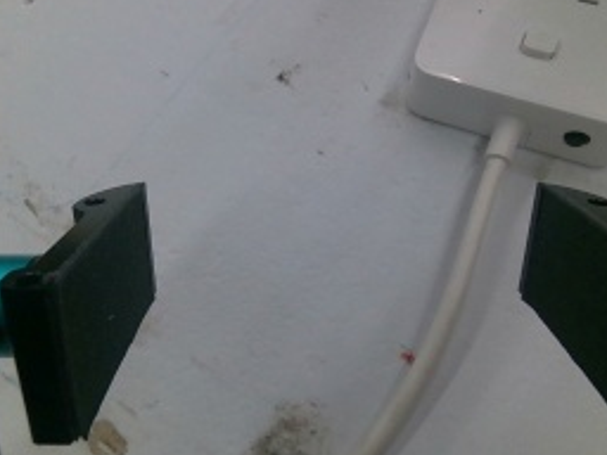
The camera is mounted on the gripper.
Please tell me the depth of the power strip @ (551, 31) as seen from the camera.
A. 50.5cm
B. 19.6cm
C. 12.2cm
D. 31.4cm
B
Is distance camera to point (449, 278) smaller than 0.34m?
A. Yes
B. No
A
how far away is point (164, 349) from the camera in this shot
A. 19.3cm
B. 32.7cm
A
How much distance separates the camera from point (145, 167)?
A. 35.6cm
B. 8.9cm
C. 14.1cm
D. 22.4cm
D
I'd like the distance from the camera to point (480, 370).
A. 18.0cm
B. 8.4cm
A
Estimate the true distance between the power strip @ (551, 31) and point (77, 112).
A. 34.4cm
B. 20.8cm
B
